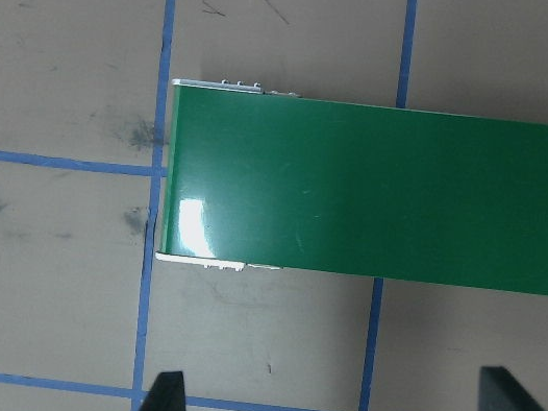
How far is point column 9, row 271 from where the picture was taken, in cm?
About 52.1 centimetres from the camera.

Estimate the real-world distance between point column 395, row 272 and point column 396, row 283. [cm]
About 7.4 centimetres apart.

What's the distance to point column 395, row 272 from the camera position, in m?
It's about 0.427 metres away.

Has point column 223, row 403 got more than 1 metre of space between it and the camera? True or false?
False.

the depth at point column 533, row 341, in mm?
The depth is 490 millimetres.

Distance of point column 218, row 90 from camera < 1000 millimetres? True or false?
True.

